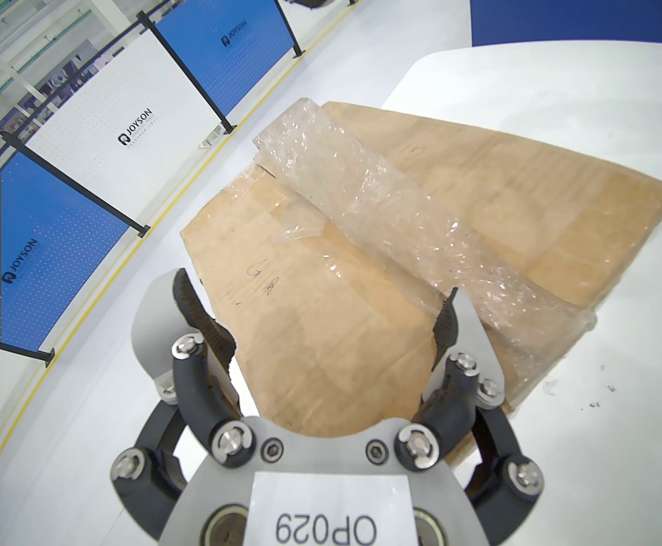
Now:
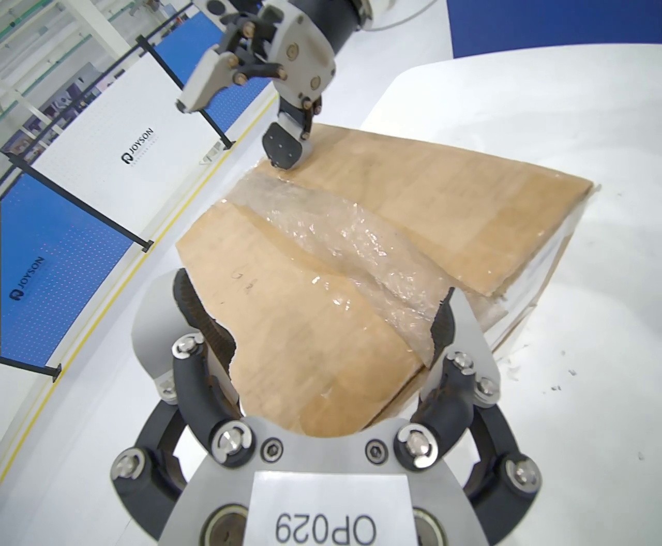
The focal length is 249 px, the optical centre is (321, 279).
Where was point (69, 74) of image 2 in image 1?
[66, 51]
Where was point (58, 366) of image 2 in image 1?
[51, 350]
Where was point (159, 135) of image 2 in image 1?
[158, 116]
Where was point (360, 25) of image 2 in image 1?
out of view
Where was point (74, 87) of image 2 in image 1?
[71, 64]
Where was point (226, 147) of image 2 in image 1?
[227, 131]
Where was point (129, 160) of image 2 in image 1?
[126, 141]
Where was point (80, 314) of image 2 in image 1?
[74, 298]
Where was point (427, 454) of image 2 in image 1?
on the gripper
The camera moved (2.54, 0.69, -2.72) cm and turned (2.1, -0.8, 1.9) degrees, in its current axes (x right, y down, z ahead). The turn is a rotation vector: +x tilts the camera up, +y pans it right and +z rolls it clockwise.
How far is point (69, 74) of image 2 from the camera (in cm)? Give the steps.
In image 1: (66, 51)
Lens distortion: too large to triangulate
Depth ≈ 289.0 cm
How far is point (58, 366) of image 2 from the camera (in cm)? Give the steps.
In image 1: (51, 350)
Lens distortion: too large to triangulate
Depth ≈ 205.1 cm
